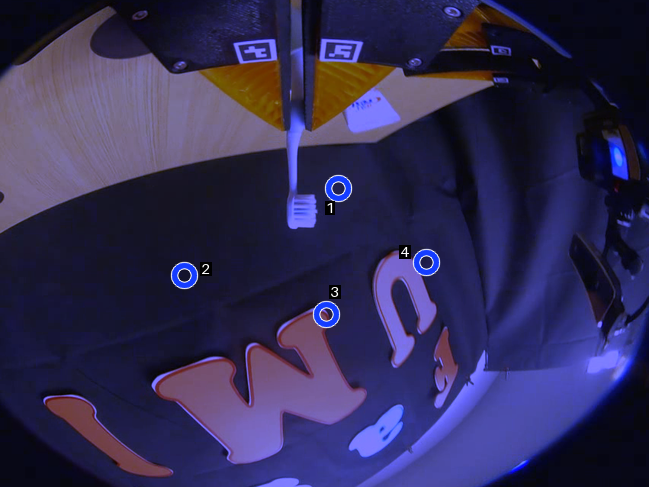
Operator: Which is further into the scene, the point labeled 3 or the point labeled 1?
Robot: The point labeled 1
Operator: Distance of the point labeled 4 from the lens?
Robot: 81.1 centimeters
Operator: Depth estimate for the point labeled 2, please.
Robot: 34.8 centimeters
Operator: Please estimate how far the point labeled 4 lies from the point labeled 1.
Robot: 45.4 centimeters
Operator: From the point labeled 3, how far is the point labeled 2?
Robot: 28.5 centimeters
